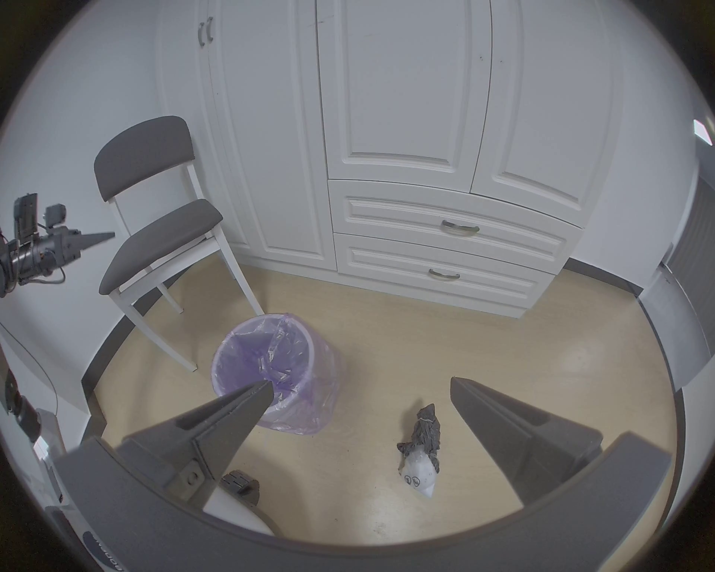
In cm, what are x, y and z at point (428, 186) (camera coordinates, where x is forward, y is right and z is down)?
(46.3, 18.9, -26.5)

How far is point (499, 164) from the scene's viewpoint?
0.358 metres

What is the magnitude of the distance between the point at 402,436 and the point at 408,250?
1.816ft

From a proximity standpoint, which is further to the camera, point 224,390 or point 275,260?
point 275,260

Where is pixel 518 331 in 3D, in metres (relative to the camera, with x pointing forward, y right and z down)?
(0.631, 0.653, 0.184)

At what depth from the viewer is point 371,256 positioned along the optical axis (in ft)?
2.230

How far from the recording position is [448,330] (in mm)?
663

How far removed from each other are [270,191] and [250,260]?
0.449 meters

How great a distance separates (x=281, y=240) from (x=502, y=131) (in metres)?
0.806

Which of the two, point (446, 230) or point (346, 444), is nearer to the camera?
point (346, 444)

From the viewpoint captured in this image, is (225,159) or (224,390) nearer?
(224,390)

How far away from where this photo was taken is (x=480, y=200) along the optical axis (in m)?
0.434

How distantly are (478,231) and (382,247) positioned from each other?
30.4cm

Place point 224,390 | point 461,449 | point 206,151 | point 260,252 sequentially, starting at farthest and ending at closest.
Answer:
point 260,252
point 206,151
point 461,449
point 224,390

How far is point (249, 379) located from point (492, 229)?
0.771 metres

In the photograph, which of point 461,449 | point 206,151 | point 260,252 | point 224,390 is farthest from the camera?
point 260,252

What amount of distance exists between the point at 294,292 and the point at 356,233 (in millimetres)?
390

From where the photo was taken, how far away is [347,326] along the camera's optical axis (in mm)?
692

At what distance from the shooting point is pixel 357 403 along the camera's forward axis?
50.3 cm

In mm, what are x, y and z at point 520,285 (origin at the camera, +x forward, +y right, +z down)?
(555, 571, -5)

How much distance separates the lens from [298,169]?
1.719ft

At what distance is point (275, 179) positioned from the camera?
0.567 meters

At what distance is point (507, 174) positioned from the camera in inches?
14.41
